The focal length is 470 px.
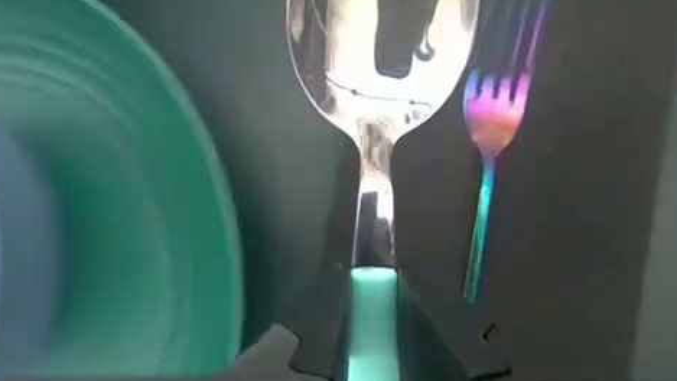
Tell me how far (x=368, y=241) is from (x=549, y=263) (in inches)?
3.74

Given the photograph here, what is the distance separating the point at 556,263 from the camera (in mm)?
171

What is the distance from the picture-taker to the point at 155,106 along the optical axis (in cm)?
17.5

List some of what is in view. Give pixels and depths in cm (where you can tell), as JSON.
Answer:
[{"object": "fork", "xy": [495, 110], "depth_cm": 17.9}, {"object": "spoon", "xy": [374, 38]}]

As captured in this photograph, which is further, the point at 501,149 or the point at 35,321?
the point at 501,149

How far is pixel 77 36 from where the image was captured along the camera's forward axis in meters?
0.172

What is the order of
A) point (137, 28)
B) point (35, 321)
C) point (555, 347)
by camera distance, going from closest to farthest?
1. point (35, 321)
2. point (555, 347)
3. point (137, 28)

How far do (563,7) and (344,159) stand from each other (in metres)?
0.101

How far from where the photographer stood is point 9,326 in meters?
0.122

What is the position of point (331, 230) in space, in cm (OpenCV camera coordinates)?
(-0.3, 1.6, 18.9)

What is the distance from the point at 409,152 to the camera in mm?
183

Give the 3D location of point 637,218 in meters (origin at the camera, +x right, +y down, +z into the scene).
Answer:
(0.108, 0.010, 0.170)

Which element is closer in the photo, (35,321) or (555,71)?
(35,321)

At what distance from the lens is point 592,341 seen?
167mm

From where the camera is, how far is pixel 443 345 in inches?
2.65

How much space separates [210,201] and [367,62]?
8.5 centimetres

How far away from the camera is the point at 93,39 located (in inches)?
6.72

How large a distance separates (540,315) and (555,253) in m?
0.023
